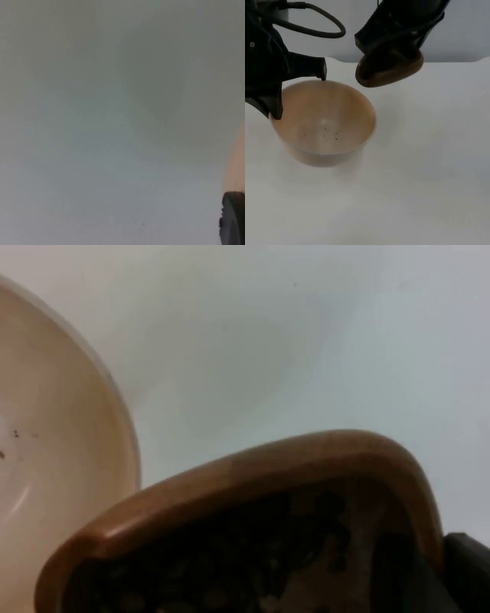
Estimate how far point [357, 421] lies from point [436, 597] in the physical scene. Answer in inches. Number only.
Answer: 10.8
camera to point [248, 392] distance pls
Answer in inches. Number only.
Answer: 12.9
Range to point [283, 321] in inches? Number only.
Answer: 13.2
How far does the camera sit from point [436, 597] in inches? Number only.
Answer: 3.4
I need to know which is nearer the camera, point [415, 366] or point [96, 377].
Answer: point [96, 377]
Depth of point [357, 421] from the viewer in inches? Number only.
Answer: 13.9
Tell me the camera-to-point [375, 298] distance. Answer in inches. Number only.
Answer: 14.1
